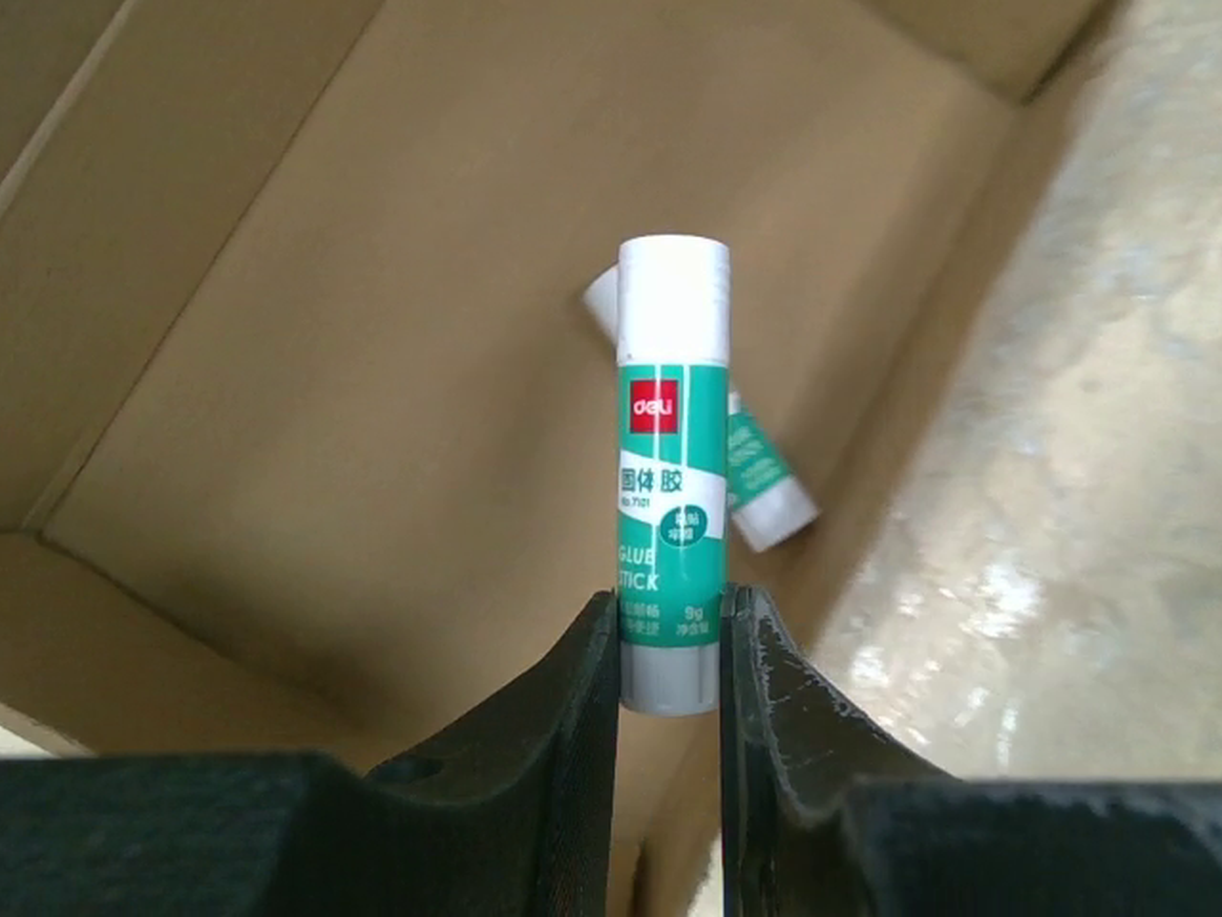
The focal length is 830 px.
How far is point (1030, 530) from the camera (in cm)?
23.4
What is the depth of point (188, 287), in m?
0.217
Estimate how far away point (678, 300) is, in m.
0.131
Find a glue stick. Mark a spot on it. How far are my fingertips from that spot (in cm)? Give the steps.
Where the fingertips would meet: pixel (687, 599), depth ~ 14.8 cm
Glue stick: pixel (674, 266), depth ~ 13.1 cm
Forward = object depth - fingertip depth = 13.1 - 14.8 = -1.7 cm
Right of the fingertips ~ -0.1 cm
Down from the fingertips ~ -5.6 cm
Distance = sqrt(forward**2 + right**2 + down**2) = sqrt((-1.7)**2 + (-0.1)**2 + (-5.6)**2) = 5.9 cm
